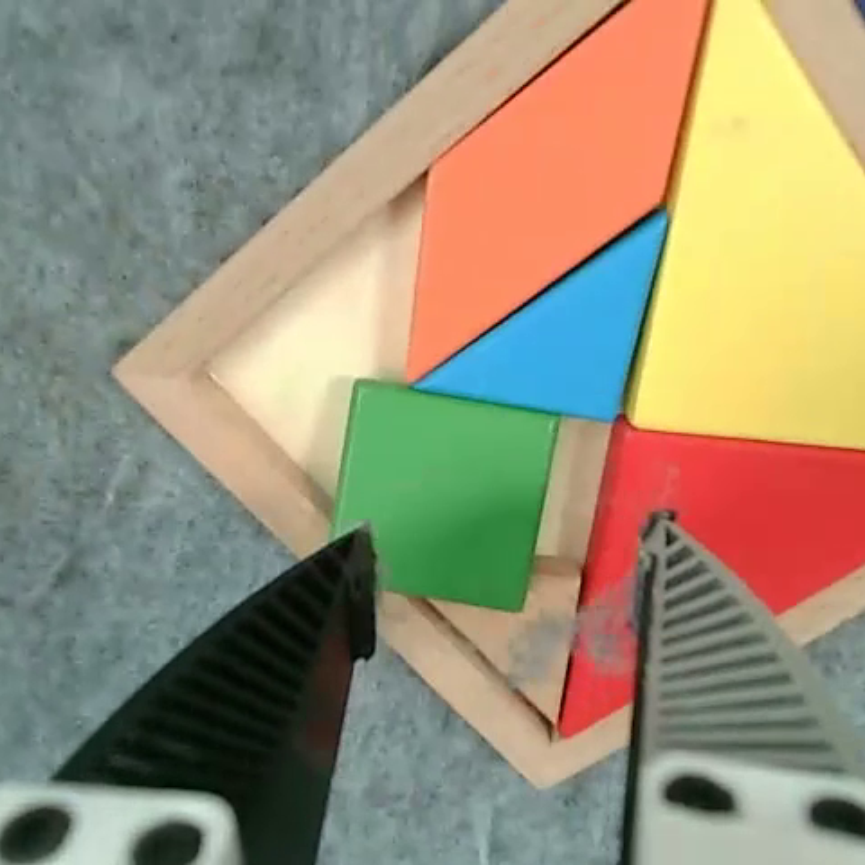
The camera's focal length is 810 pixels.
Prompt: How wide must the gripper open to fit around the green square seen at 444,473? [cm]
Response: Approximately 3.5 centimeters.

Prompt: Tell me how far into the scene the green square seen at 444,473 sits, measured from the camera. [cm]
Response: 14.0 centimeters.

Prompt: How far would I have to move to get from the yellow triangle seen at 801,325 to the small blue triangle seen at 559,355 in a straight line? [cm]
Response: roughly 3.7 centimeters

